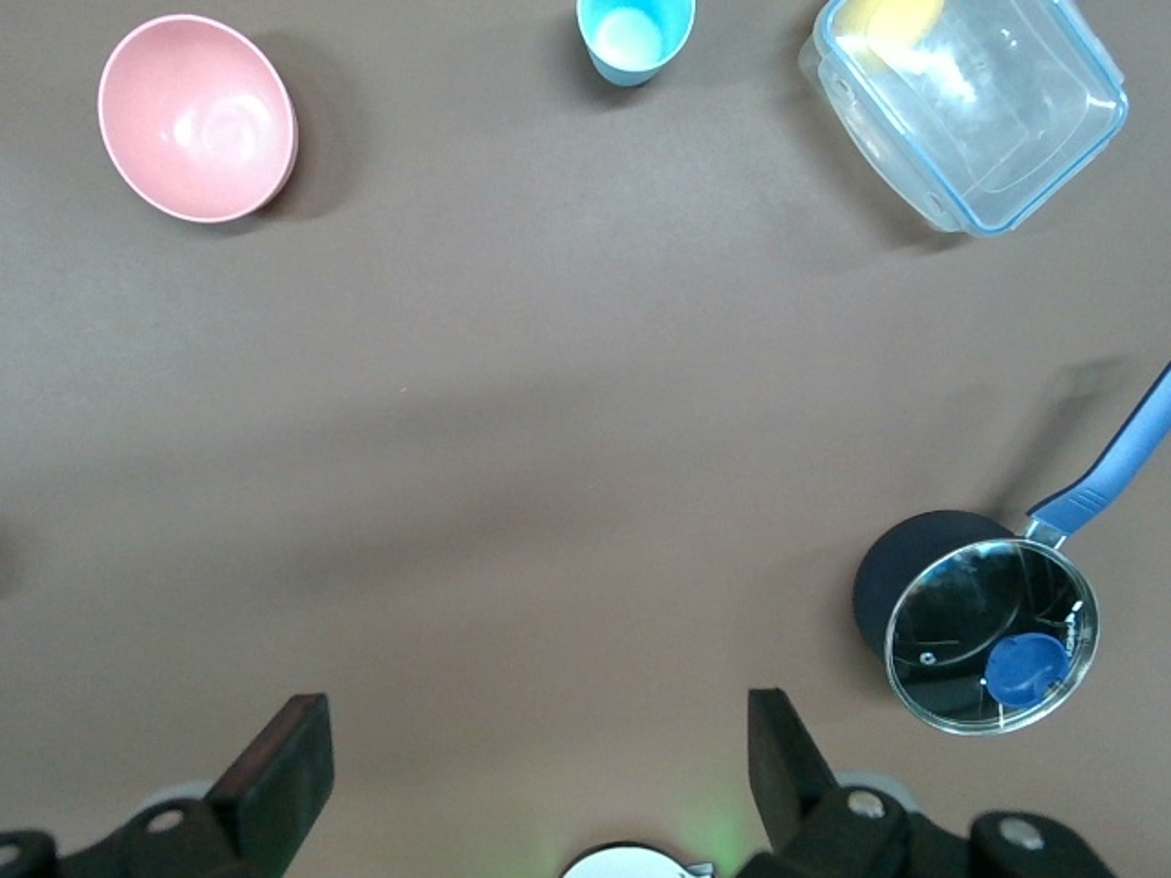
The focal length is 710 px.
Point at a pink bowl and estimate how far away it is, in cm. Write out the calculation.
Pixel: (196, 119)
Edge pixels: (112, 160), (279, 76)
Size in the image = √((279 - 112)² + (160 - 76)²) = 187 px
Physical size ≈ 13.3 cm
Depth = focal length · physical size / size in the image = 710 · 13.3 / 187 = 50.5 cm
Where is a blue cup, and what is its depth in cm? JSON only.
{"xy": [632, 37], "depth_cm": 52.9}
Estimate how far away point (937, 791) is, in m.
0.689
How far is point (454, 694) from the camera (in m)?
0.656
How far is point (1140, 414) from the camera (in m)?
0.505
